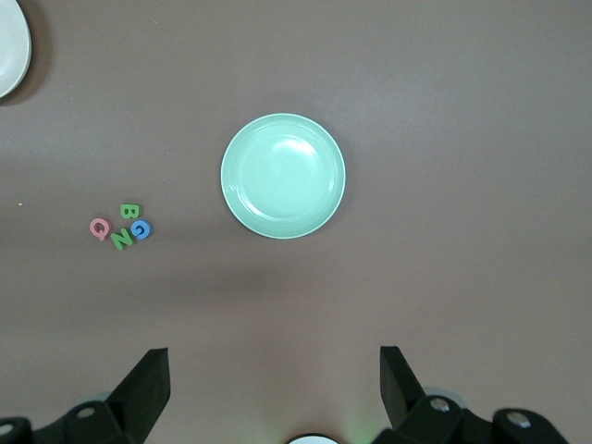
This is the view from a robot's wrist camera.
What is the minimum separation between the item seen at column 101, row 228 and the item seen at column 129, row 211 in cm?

2.5

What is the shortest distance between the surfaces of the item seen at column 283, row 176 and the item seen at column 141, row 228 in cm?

14.1

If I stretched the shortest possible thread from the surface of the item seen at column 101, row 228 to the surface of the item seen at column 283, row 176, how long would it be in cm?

20.6

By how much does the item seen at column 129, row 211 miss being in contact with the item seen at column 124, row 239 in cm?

1.6

